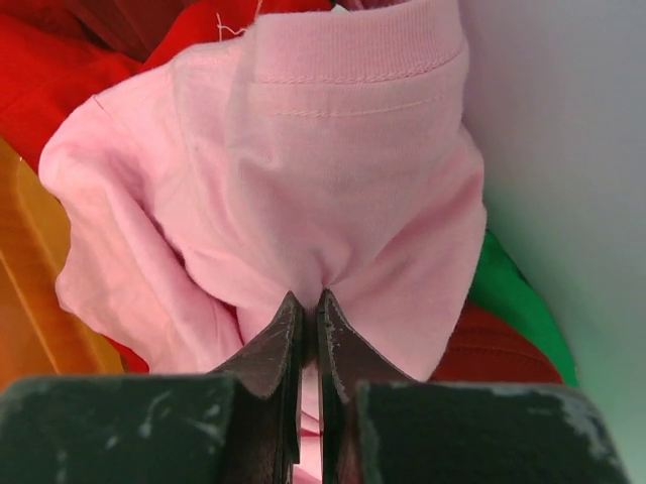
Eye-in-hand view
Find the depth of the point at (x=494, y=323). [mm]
Approximately 161mm.

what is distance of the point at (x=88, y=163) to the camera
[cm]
Roughly 21.8cm.

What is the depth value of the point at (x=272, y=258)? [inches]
I'd say 5.4in.

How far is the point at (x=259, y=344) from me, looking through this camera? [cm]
It's 9.3cm away.

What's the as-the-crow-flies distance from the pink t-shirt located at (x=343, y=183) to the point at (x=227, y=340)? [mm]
It's about 113mm.

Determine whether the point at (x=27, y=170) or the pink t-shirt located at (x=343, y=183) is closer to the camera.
Should be the pink t-shirt located at (x=343, y=183).

